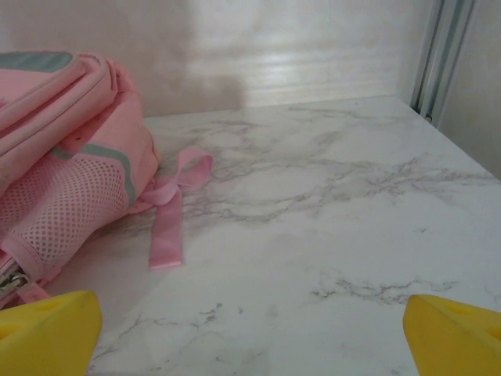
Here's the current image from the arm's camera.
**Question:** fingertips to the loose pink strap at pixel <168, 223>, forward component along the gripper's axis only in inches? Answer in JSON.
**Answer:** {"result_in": 6.7}

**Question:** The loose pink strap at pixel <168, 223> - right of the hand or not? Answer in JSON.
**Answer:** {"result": false}

